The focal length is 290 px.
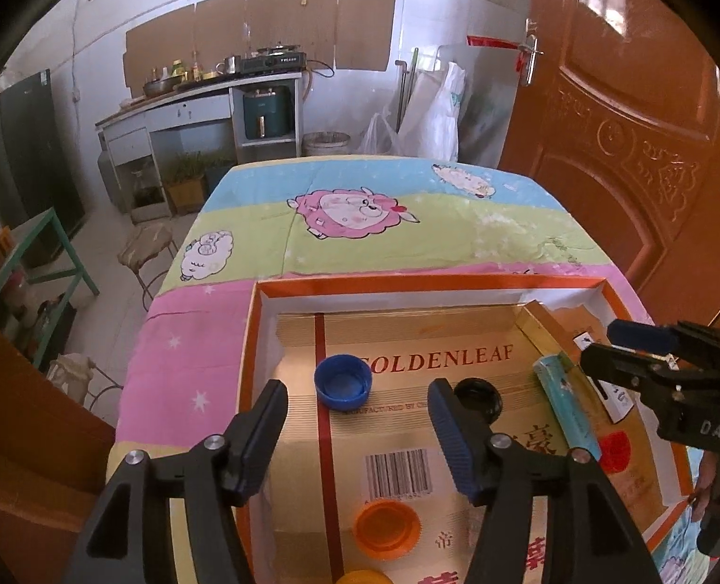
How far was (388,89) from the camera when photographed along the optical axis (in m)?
1.527

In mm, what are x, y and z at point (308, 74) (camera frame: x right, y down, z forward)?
(-301, -1308, 1350)

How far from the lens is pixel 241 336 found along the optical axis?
0.179m

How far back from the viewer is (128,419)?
126 mm

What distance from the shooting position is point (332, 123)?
1632 mm

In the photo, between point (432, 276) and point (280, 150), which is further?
point (280, 150)

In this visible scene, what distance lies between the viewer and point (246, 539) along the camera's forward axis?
80mm

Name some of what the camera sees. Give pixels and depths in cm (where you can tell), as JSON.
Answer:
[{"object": "orange cap", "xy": [385, 528], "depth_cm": 9.5}, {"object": "stove", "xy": [272, 64]}, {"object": "blue cap", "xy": [343, 382], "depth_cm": 15.2}, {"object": "black cap", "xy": [477, 397], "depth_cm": 14.2}, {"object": "stool", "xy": [145, 249], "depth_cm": 83.9}, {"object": "shallow orange-rimmed box", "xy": [410, 283], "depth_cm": 18.3}]

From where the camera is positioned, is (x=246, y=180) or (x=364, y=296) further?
(x=246, y=180)

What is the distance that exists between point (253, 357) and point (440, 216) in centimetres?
24.2

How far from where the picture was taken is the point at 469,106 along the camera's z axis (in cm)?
122.8

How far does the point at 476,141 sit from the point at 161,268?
169.4 cm

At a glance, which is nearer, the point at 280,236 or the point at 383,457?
the point at 383,457

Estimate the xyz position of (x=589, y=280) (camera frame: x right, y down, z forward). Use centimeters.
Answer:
(20.6, -1.4, 20.0)

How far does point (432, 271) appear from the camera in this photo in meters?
0.236

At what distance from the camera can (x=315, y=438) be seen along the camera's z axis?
0.132 m

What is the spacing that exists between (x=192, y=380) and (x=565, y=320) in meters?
0.287

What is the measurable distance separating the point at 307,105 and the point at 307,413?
1858 millimetres
